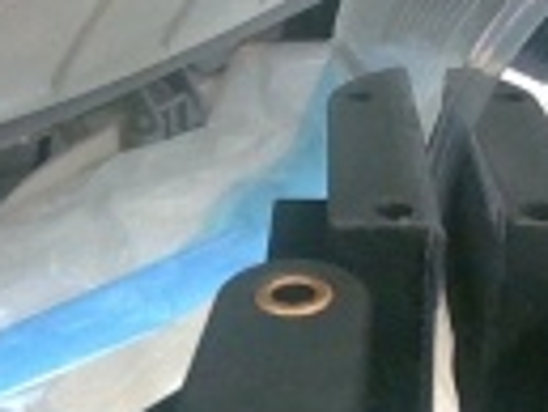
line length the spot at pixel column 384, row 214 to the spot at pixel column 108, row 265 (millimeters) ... 129
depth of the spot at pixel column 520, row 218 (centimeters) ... 8
